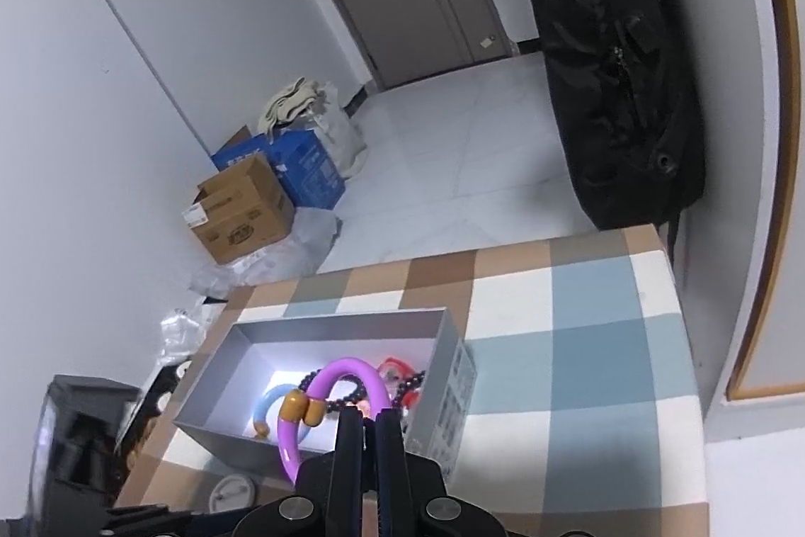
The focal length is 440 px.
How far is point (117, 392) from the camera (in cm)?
13.9
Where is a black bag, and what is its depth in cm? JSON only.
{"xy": [619, 69], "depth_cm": 31.7}
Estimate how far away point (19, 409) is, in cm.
77.3
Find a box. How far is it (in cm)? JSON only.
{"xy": [241, 210], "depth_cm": 118.5}
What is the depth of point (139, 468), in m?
0.351
